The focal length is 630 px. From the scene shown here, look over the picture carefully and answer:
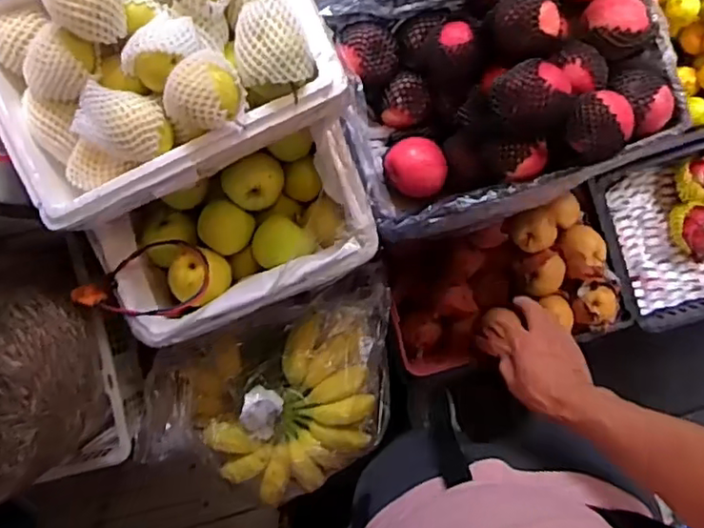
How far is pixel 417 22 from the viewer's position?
97.2cm

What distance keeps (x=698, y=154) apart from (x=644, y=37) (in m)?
0.516

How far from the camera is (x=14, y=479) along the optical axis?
737mm

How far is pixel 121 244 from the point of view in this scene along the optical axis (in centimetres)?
85.6

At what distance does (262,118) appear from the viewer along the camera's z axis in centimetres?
70.8

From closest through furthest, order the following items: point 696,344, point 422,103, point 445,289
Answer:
1. point 422,103
2. point 445,289
3. point 696,344

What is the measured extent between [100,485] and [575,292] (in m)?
1.203

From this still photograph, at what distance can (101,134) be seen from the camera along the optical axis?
72.4 centimetres

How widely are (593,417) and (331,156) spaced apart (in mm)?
431

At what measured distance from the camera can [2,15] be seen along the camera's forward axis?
738mm

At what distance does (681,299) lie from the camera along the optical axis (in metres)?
1.326

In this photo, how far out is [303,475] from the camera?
3.159ft

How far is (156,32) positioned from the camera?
0.694m

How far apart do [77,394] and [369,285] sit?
46.3 centimetres

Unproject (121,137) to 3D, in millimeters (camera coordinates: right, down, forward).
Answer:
(-264, -144, 720)

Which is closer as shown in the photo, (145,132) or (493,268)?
(145,132)

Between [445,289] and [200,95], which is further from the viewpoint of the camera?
[445,289]

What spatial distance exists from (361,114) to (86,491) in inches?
45.22

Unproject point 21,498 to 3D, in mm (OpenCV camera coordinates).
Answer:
(-672, 478, 1284)

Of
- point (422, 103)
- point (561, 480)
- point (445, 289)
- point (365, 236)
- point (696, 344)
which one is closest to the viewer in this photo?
point (561, 480)

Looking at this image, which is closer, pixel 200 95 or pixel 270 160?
pixel 200 95

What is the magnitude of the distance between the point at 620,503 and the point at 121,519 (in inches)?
53.11

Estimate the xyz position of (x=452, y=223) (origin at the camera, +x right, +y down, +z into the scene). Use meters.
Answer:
(0.147, -0.059, 0.914)
